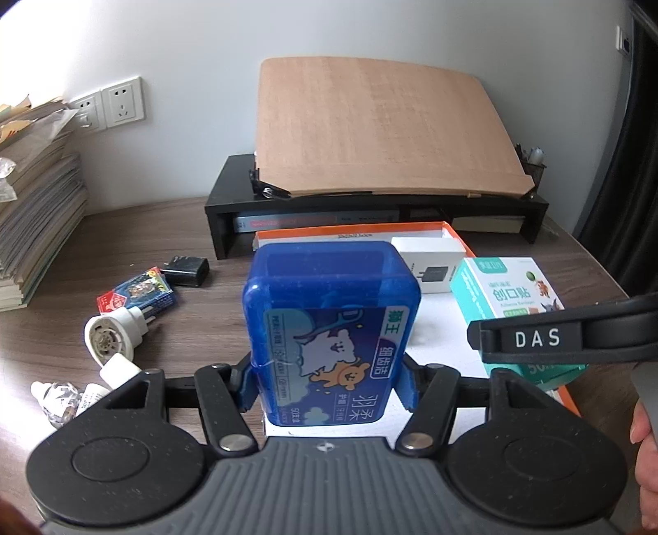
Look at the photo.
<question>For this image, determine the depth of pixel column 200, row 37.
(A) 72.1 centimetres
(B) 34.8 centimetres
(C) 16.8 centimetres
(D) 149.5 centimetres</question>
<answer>B</answer>
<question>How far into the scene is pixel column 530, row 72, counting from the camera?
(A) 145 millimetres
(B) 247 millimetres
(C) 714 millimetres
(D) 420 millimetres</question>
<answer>D</answer>
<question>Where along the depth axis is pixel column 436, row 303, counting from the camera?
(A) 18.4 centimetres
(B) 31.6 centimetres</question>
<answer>B</answer>
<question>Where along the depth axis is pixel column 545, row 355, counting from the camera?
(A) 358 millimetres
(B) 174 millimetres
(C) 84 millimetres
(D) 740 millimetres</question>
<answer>C</answer>
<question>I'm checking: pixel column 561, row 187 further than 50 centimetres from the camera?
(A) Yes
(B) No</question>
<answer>A</answer>
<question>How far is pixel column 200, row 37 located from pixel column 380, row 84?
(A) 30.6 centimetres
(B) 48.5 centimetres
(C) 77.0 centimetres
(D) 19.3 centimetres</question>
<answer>A</answer>
